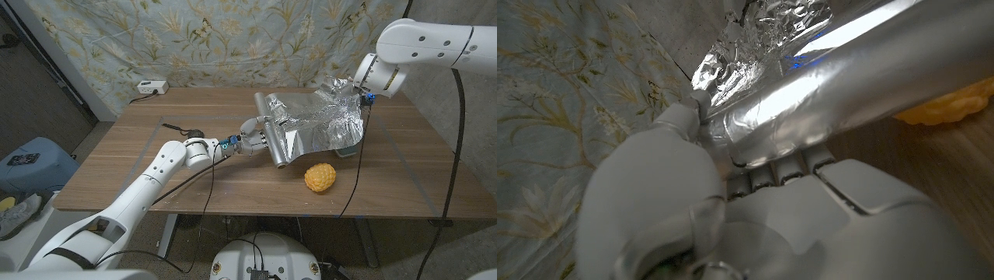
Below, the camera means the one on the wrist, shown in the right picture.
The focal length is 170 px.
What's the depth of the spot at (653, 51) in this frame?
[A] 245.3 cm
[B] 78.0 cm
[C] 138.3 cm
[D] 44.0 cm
B
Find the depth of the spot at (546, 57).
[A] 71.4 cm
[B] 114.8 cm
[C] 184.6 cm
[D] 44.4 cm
D
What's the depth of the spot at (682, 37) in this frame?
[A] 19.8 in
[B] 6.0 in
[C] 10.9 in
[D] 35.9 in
D
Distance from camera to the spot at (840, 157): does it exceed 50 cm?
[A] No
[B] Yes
A
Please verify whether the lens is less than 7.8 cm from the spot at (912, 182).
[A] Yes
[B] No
B
